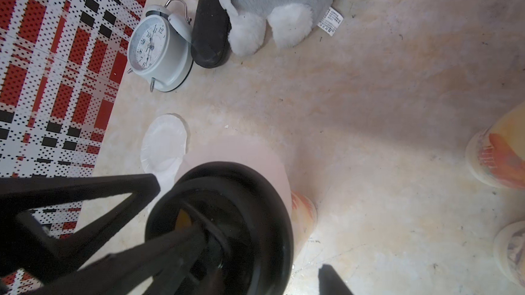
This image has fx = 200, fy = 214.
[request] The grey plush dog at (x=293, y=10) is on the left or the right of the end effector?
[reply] right
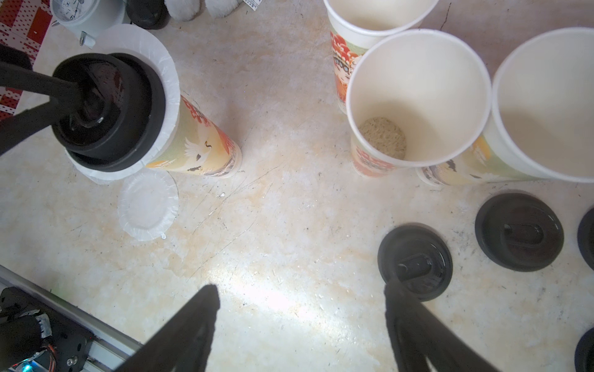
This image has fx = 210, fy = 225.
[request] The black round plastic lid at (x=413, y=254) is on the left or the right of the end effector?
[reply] right
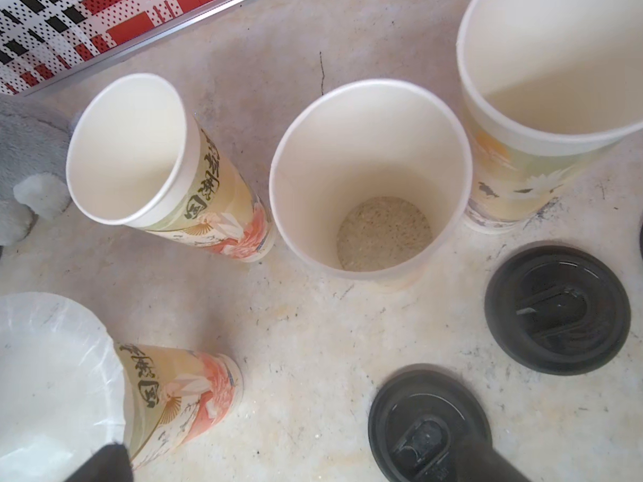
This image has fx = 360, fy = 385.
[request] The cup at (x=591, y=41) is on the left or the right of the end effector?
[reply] right
